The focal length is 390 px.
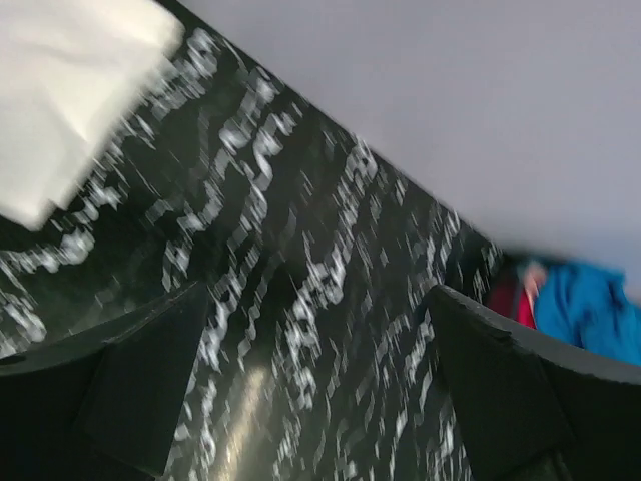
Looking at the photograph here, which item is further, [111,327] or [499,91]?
[499,91]

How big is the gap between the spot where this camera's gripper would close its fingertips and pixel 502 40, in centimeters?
29.0

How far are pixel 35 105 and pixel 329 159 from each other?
30.5 cm

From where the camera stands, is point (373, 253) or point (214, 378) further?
point (373, 253)

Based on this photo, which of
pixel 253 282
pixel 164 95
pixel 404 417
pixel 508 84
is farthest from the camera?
pixel 404 417

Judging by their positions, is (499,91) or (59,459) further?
(499,91)

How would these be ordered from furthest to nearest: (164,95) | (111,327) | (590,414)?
(164,95)
(111,327)
(590,414)

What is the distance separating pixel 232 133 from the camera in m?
0.42

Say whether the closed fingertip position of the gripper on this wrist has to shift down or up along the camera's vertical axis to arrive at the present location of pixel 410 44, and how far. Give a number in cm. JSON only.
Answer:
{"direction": "up", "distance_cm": 20.0}

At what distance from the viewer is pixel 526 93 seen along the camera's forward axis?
14.19 inches

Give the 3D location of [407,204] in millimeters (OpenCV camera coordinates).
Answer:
(127, -59, 585)

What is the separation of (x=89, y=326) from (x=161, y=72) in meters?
0.25

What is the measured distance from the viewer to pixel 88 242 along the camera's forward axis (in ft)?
1.11

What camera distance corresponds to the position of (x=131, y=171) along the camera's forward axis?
362mm

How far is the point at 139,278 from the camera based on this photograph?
1.194 ft

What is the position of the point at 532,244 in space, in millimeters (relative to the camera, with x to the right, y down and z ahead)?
(365, 0, 674)

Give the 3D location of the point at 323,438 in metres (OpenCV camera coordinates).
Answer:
(0.001, 0.241, 0.482)

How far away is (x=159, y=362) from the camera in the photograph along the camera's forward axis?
107 mm

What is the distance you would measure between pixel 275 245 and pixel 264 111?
15.3 centimetres

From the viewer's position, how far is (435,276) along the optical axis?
0.62m

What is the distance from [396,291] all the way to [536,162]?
0.803ft

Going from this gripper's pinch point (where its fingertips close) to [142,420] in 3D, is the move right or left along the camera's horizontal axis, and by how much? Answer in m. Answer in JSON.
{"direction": "left", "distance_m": 0.044}

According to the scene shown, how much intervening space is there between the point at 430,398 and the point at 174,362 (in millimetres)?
570

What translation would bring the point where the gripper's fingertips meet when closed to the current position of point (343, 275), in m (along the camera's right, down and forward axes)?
(0.029, 0.021, 0.360)

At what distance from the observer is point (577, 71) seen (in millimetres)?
319

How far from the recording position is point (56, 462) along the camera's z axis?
70 millimetres

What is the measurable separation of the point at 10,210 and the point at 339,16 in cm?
32.0
